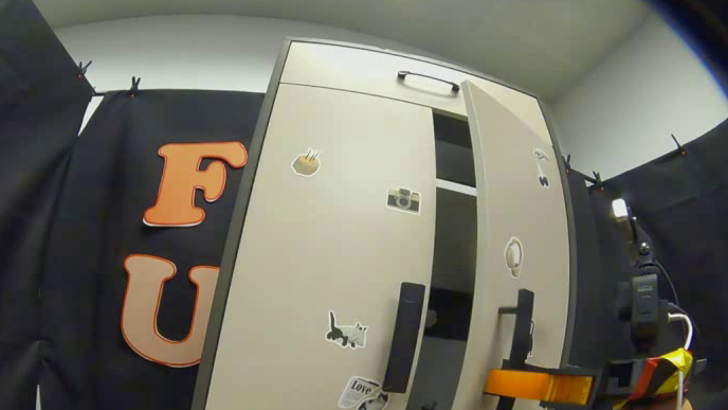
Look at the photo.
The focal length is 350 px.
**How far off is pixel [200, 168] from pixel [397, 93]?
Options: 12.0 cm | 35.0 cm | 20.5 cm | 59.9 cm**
59.9 cm

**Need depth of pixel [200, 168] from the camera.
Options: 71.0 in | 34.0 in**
34.0 in

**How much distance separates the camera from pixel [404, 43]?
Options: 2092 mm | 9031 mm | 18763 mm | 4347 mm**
2092 mm

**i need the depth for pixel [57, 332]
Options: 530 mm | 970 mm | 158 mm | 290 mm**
530 mm

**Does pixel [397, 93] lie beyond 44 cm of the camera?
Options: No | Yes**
Yes

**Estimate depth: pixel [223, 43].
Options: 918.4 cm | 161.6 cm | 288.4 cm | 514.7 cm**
161.6 cm

